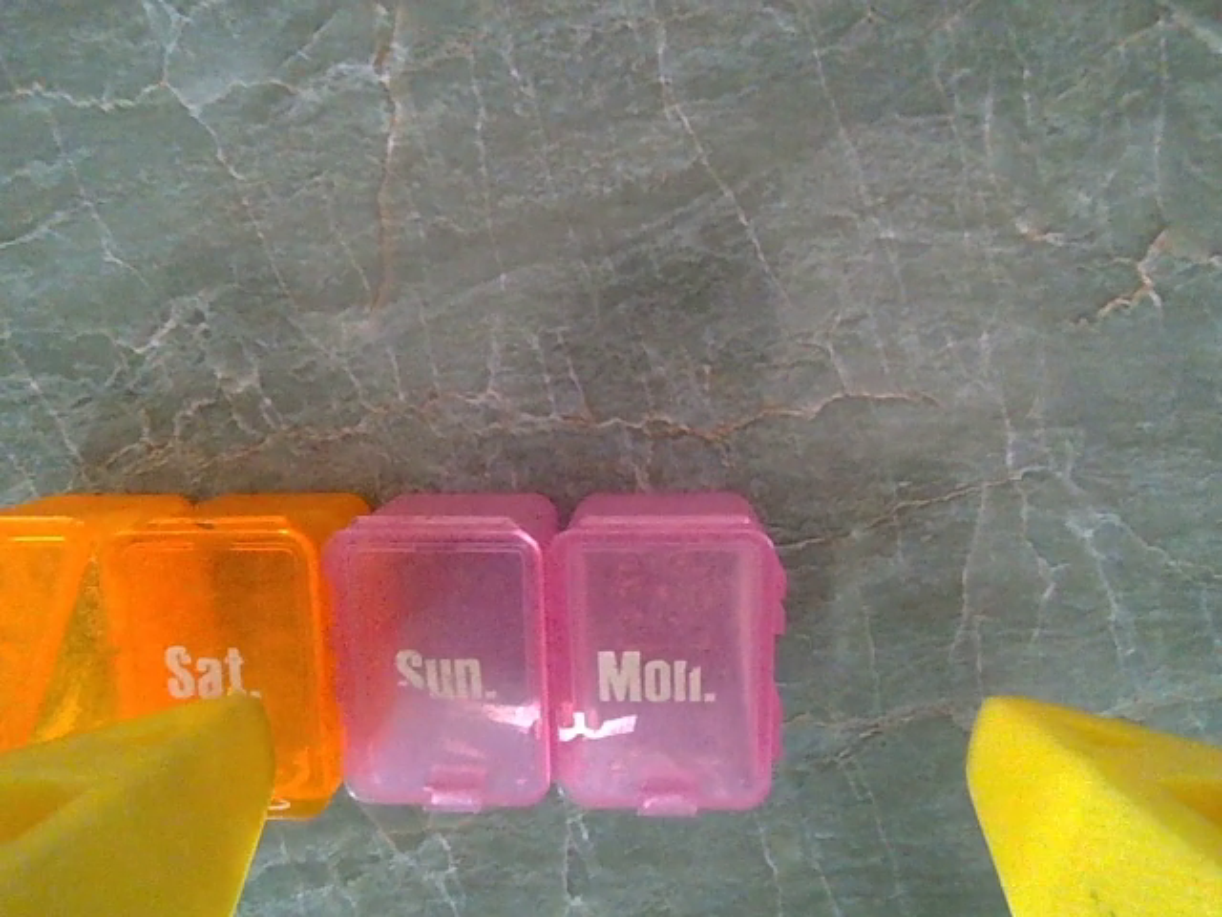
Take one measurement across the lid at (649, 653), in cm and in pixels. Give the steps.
True span ≈ 2.8 cm
Edges: (554, 653), (774, 653)
Span in the image = 774 - 554 = 220 px
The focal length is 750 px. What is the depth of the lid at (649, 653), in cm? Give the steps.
Depth = focal length × true span / span in the image = 750 × 2.8 / 220 = 9.5 cm
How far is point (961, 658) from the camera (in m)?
0.115
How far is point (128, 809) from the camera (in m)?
0.067
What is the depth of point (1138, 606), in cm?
11.1
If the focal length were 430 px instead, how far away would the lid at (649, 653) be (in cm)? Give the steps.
Depth = focal length × true span / span in the image = 430 × 2.8 / 220 = 5.5 cm
